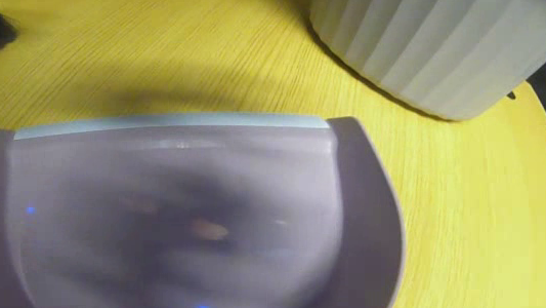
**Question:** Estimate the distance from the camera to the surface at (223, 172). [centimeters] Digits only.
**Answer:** 16.3

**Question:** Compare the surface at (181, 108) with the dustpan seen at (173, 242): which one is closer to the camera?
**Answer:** dustpan seen at (173, 242)

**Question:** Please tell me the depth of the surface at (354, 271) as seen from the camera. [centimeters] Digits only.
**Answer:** 13.8

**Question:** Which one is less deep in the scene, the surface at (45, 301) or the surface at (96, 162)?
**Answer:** surface at (45, 301)

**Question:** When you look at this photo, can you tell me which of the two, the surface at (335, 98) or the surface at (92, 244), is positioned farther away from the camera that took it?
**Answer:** surface at (335, 98)

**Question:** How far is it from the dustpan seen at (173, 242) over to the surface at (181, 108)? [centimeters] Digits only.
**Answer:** 9.0

